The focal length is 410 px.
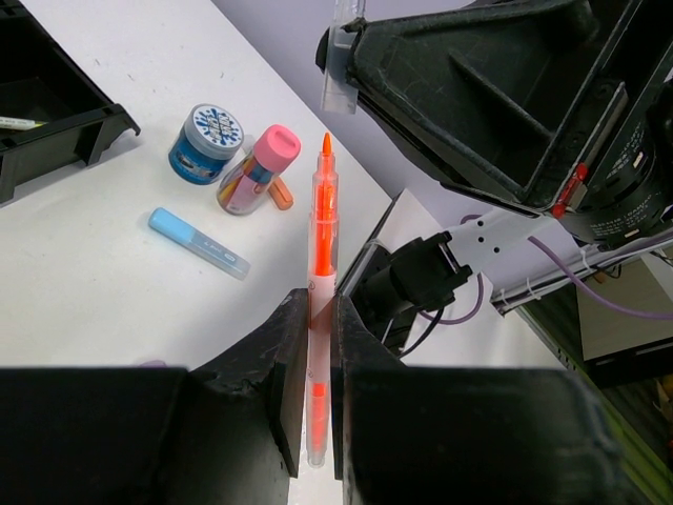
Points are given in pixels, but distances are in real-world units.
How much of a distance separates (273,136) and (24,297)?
264 millimetres

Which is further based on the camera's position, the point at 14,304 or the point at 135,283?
the point at 135,283

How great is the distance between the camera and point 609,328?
10.668 feet

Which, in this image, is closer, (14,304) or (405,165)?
(14,304)

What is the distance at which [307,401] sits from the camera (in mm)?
167

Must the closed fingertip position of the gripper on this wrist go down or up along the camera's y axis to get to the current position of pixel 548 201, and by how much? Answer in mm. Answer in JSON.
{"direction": "up", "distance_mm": 35}

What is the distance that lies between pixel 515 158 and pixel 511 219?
0.35 m

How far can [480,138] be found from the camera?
0.14 m

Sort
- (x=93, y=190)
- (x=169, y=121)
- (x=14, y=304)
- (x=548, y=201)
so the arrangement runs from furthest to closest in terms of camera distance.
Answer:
(x=169, y=121), (x=93, y=190), (x=14, y=304), (x=548, y=201)

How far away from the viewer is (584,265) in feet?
2.35

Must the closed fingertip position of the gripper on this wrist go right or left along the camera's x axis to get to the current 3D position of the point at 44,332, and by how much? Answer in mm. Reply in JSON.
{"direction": "left", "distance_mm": 227}

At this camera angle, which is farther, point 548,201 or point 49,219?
point 49,219

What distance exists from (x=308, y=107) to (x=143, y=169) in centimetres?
36.1

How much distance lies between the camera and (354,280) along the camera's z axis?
0.58m

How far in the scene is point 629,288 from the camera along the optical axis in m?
3.08

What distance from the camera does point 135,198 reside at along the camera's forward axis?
1.422 ft

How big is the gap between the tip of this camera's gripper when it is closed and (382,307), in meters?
0.41

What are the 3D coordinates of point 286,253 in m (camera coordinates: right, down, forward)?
(-0.065, -0.004, 0.535)

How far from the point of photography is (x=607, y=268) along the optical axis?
70.4 centimetres

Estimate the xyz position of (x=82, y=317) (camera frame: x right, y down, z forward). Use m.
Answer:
(-0.217, 0.052, 0.349)

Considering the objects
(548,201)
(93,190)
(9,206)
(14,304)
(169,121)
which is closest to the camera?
(548,201)

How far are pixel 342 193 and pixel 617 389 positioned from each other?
3.44 m

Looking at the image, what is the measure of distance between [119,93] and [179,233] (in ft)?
0.65

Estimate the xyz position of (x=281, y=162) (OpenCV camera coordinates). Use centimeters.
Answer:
(-5.8, -9.9, 43.7)

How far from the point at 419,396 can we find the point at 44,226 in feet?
1.40

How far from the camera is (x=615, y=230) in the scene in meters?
0.22

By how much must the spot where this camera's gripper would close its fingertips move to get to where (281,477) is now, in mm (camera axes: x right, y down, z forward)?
(-6, 33, -56)
